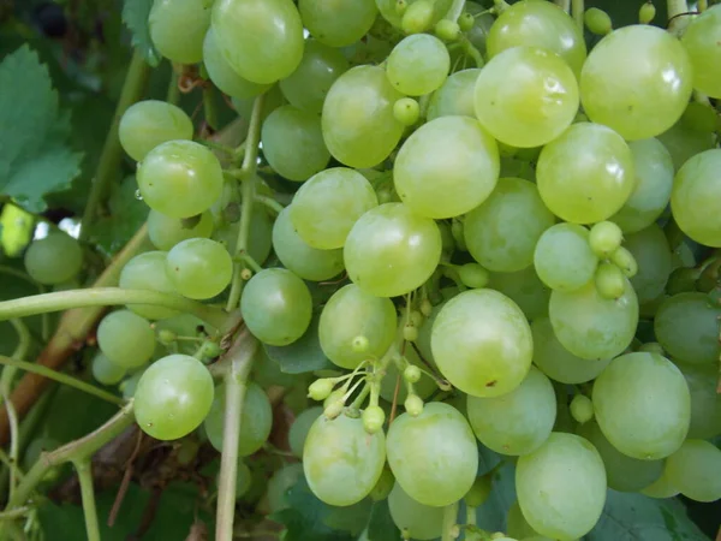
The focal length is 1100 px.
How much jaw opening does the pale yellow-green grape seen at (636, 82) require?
0.019 metres.
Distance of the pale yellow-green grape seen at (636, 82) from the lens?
0.187 metres.
